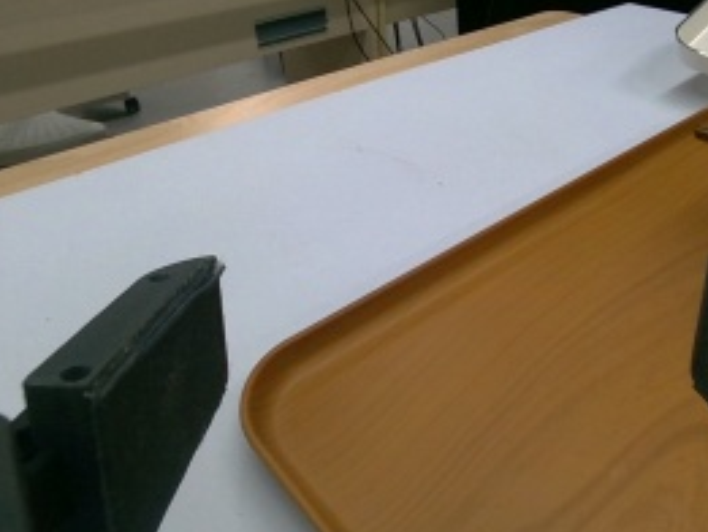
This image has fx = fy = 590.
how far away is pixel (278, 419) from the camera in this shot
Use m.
about 0.209 meters
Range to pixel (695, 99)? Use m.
about 0.410 meters
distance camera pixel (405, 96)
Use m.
about 0.453 meters
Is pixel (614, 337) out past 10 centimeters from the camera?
yes
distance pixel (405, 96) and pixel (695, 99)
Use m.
about 0.215 meters
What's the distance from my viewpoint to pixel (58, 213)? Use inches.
about 13.6 inches
